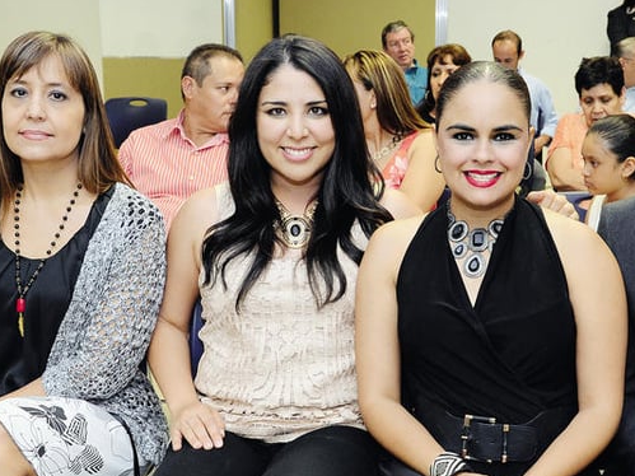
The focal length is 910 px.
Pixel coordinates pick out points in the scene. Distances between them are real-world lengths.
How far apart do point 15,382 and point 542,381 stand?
3.90 ft

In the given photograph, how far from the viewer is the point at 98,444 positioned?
1907mm

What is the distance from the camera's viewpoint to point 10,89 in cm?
214

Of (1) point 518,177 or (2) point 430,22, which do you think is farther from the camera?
(2) point 430,22

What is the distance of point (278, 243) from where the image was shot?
6.73 ft

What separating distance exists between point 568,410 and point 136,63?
6.96m

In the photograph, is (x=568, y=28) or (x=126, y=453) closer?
(x=126, y=453)

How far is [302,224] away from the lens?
2.09 metres

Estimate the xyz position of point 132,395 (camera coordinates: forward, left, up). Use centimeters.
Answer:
(210, 42, -36)

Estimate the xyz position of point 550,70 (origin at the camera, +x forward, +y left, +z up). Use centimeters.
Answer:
(794, -205, 148)

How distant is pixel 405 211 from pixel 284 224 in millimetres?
297

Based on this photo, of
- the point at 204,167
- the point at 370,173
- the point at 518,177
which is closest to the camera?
the point at 518,177

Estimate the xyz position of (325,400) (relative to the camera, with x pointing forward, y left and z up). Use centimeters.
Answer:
(193, -2, -34)

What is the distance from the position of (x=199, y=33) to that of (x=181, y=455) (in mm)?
6806

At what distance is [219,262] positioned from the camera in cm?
203

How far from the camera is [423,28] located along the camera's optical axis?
850cm

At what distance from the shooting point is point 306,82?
2039mm

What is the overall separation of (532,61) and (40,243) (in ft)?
21.4

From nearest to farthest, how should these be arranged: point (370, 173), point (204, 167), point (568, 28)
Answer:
1. point (370, 173)
2. point (204, 167)
3. point (568, 28)

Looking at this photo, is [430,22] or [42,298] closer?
[42,298]

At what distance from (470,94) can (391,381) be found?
600 millimetres

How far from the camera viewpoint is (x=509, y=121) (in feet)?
5.90

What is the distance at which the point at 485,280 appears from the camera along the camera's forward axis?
181 centimetres
